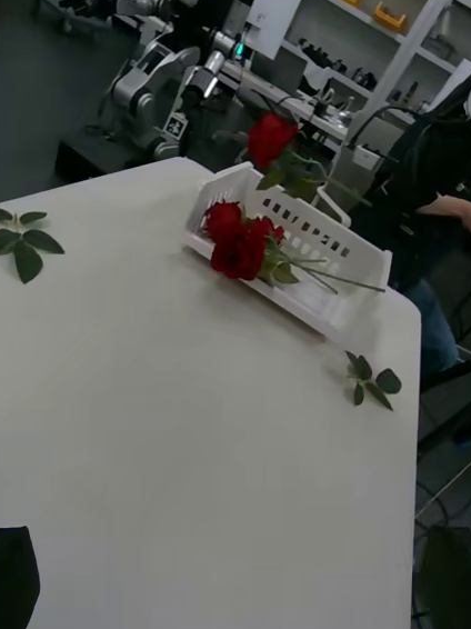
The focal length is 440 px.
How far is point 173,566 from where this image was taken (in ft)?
1.229

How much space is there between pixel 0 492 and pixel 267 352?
1.331 ft

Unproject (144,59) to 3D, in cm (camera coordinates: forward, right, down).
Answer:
(201.2, -41.7, -117.7)

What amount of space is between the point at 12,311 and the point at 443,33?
562.9 cm

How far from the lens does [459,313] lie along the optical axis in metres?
3.477

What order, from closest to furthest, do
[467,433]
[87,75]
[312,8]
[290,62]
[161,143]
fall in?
[467,433] < [161,143] < [290,62] < [87,75] < [312,8]

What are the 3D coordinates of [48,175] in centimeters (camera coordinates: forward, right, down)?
(228.7, -98.5, -73.5)

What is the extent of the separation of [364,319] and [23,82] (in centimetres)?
330.2

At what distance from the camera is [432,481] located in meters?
1.936

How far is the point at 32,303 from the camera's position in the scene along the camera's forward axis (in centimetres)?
53.0

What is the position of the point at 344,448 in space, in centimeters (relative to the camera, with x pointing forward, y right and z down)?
(58.4, 14.7, 18.1)

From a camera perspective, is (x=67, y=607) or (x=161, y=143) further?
(x=161, y=143)

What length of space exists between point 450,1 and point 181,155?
394.3cm

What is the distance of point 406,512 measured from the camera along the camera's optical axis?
1.793ft

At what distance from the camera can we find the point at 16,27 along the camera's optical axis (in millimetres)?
3866

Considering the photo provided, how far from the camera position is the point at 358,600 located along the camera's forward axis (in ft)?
1.401

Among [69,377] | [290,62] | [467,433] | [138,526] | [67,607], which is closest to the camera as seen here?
[67,607]

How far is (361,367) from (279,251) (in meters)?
0.258

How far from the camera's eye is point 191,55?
2.021 meters

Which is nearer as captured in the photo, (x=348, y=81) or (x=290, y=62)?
(x=290, y=62)

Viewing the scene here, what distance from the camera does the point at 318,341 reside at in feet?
2.469

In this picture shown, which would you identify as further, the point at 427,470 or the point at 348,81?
the point at 348,81

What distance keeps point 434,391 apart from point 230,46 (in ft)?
7.041
